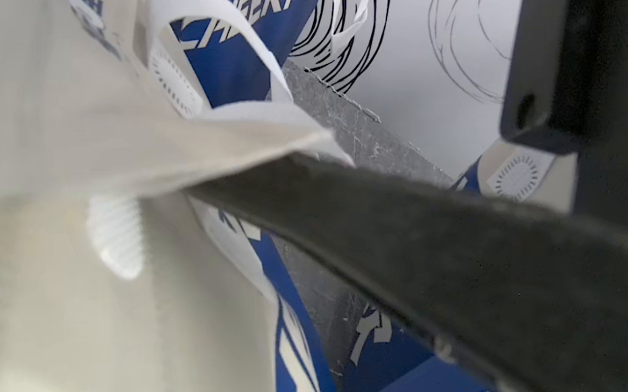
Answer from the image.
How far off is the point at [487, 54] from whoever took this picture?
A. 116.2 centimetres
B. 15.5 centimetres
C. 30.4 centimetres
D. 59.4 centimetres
D
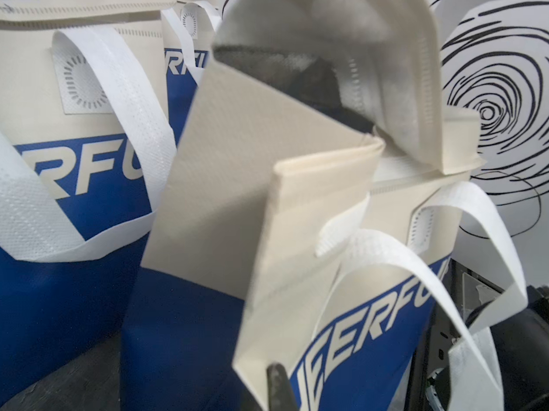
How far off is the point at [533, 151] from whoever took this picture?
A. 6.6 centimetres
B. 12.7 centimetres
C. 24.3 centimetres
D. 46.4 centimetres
D
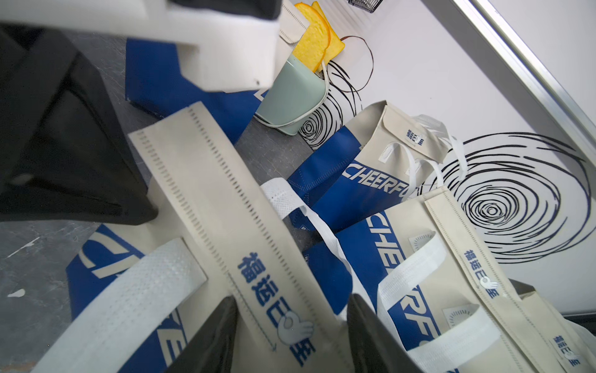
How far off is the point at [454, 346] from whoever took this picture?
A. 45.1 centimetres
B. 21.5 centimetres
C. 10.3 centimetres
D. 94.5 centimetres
B
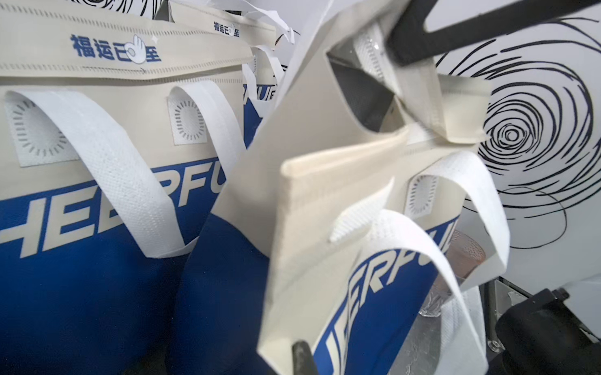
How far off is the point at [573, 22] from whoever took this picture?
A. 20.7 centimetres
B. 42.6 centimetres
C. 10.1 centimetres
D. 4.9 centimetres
B
